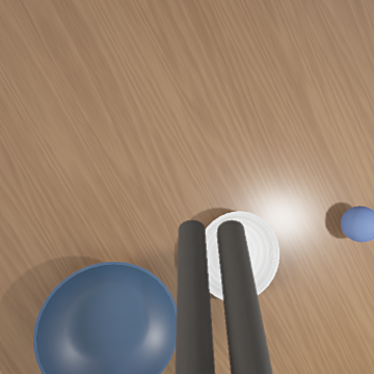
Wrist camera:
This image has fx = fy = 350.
sideways offset the bowl at (106, 323) vs gripper
[centimetres]
left: 9.7
gripper has to go left to reach the ball? (Y/N)
N
Determine the axial distance between the fingertips and the bowl at (106, 323). [centimetres]
12.1
From where this photo was taken, how far away is the ball (centimetres)?
42.6
